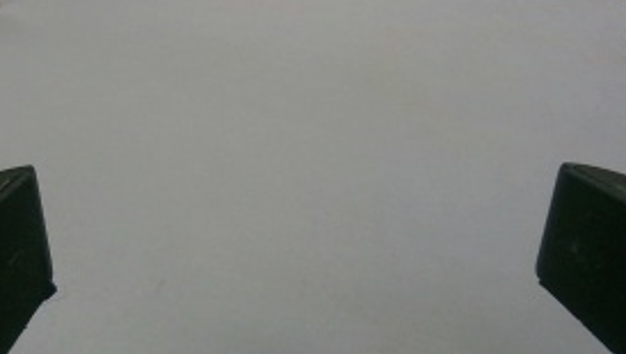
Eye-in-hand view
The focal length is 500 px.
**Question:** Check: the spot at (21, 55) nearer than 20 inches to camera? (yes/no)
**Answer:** yes

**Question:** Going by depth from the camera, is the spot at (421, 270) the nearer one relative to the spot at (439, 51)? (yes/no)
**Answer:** yes

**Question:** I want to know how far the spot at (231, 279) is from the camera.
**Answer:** 6.9 inches

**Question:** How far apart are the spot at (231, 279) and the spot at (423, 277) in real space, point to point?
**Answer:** 2.6 inches

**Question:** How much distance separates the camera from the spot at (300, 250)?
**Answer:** 7.4 inches

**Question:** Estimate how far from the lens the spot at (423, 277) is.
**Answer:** 6.9 inches

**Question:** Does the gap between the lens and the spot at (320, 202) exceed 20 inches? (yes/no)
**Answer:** no

